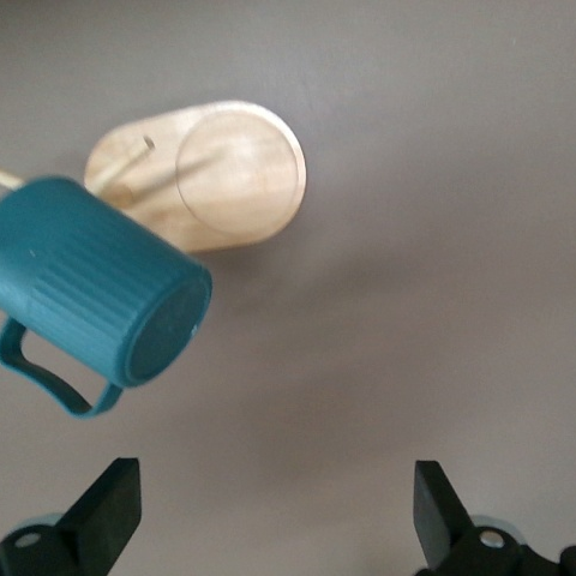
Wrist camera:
Operator: Find: distance between gripper tips and the cup at (x=90, y=282).
1: 1.1 inches 2: 2.4 inches 3: 5.2 inches 4: 0.5 inches
Robot: 3
